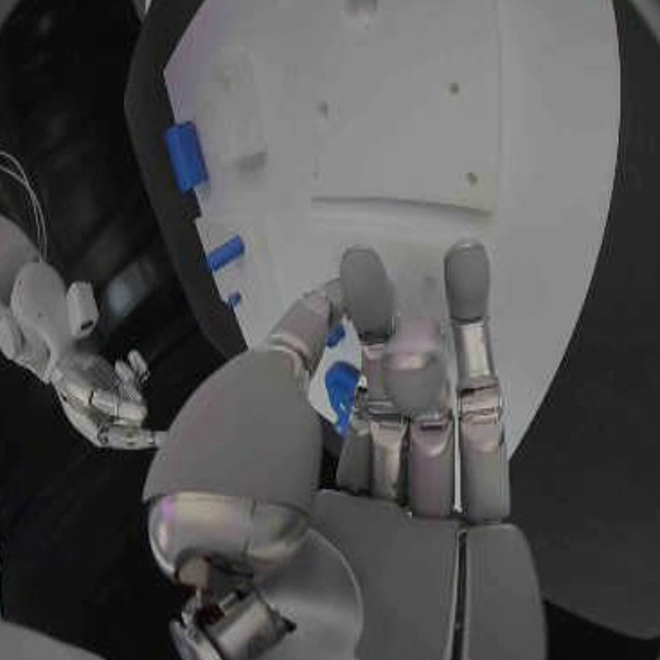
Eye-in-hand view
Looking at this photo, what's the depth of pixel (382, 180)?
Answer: Around 11.2 centimeters.
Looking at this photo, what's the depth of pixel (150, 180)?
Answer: Around 42.0 centimeters.
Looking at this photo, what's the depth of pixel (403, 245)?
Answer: Around 12.3 centimeters.
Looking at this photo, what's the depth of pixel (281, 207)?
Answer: Around 18.0 centimeters.
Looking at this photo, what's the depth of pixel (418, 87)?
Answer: Around 8.0 centimeters.
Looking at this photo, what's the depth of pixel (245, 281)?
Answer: Around 26.0 centimeters.
